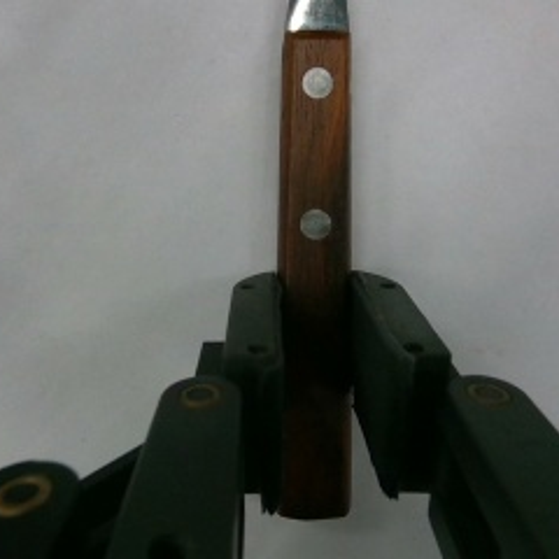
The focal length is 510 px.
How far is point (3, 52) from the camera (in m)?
0.105
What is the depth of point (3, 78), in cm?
10.6
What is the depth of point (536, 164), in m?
0.105
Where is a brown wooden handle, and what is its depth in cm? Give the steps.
Pixel: (315, 126)
Opposite edges: (314, 33), (314, 518)
Apparent size = 518 − 33 = 485 px
Real size ≈ 8.8 cm
Depth = focal length × real size / apparent size = 510 × 8.8 / 485 = 9.3 cm
